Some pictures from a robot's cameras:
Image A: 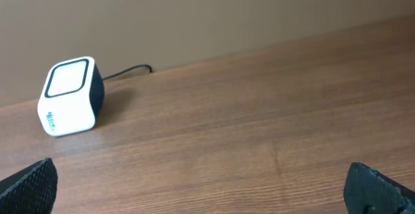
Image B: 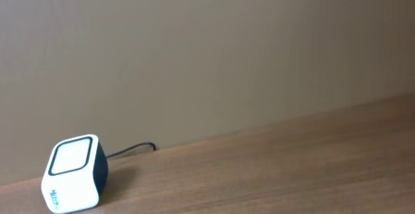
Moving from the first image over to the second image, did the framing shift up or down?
up
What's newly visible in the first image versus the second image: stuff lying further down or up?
down
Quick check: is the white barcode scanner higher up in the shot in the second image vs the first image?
no
